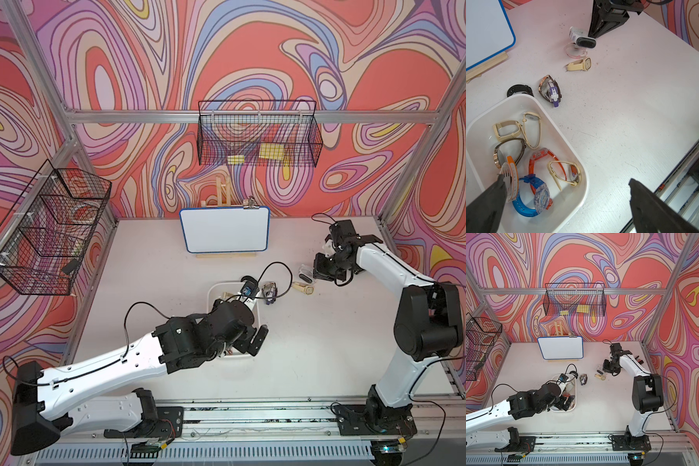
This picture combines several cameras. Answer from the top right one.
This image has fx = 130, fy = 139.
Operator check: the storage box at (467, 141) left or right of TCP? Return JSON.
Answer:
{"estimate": "left"}
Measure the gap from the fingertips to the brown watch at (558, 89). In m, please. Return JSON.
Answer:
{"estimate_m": 0.274}
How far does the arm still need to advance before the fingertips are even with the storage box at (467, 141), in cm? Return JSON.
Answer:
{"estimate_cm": 14.1}
